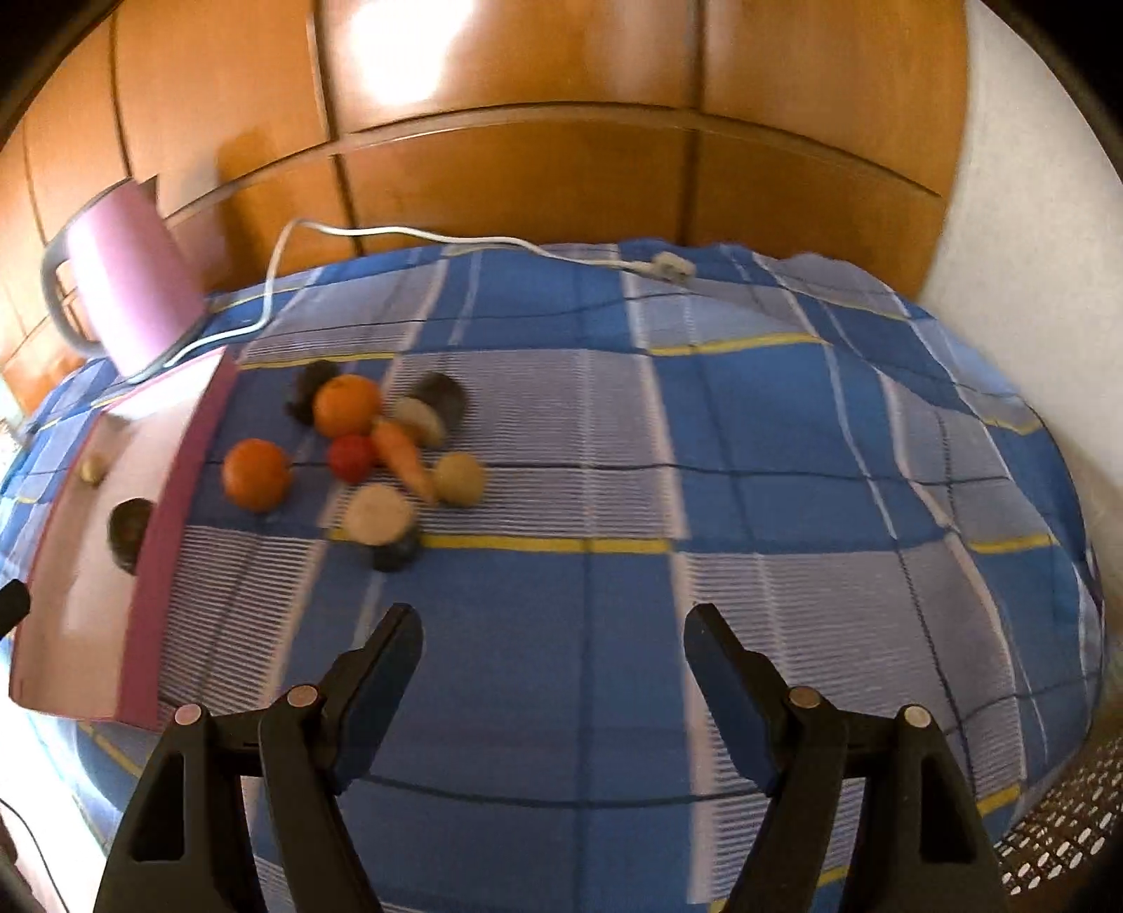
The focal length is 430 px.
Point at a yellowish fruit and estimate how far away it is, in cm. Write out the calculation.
Pixel: (460, 480)
Opposite edges: (431, 479), (488, 479)
Size in the image = 488 - 431 = 57 px
True size ≈ 2.7 cm
Depth = focal length * true size / size in the image = 430 * 2.7 / 57 = 20.4 cm
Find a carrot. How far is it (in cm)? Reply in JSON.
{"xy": [408, 461], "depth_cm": 20.6}
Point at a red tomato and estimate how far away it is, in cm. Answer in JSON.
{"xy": [351, 457], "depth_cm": 20.4}
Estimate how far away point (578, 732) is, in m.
0.134
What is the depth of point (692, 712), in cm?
13.6
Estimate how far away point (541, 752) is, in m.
0.130
